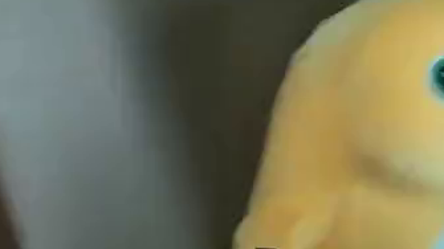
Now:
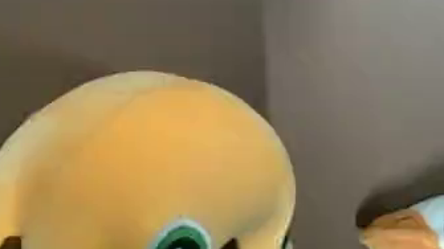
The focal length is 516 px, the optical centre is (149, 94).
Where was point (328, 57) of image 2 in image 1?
out of view
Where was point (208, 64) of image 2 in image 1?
out of view
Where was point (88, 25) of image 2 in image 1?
out of view
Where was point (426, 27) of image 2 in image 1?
out of view
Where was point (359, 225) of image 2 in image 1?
out of view
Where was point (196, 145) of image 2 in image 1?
out of view
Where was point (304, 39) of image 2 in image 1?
out of view
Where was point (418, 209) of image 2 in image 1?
out of view
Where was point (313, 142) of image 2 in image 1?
out of view
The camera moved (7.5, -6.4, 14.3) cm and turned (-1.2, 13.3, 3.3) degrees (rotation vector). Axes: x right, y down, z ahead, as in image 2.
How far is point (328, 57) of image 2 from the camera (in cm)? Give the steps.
Match in image 1: out of view, so can't triangulate
Depth ≈ 23.8 cm
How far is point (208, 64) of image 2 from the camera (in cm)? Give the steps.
Match in image 1: out of view, so can't triangulate
Depth ≈ 22.2 cm
